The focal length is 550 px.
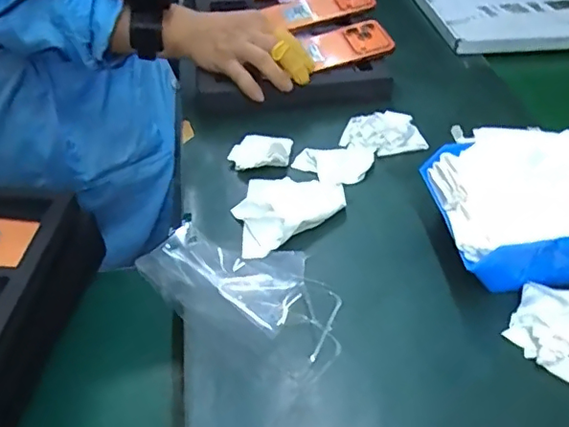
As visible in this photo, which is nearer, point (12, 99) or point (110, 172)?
point (12, 99)

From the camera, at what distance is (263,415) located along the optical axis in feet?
1.237

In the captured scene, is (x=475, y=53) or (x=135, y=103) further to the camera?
(x=135, y=103)

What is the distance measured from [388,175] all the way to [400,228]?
0.071m

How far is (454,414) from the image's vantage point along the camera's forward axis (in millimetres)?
379

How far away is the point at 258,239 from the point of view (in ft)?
1.584

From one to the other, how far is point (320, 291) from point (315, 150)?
0.573 feet

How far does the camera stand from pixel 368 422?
37.0 cm

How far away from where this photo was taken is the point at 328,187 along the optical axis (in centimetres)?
53.2

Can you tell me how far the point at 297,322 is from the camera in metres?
0.429

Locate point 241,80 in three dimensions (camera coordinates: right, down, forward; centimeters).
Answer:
(-4.6, -14.3, 59.7)

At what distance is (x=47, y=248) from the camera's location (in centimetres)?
59.1

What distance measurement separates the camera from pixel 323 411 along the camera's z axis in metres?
0.377

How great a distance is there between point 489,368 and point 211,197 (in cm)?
28.8

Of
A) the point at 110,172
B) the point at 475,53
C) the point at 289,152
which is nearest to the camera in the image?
the point at 289,152

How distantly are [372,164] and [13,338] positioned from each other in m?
0.401

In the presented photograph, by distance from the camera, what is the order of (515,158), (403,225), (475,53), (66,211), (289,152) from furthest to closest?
(475,53) > (66,211) > (289,152) > (403,225) > (515,158)

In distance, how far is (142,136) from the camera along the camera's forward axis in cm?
81.5

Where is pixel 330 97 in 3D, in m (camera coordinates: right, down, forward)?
(0.051, -0.130, 0.620)

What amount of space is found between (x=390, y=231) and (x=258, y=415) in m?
0.207

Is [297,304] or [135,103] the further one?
[135,103]

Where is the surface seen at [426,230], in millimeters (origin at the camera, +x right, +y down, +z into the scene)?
(128, 15, 501)

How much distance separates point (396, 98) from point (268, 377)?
14.43 inches
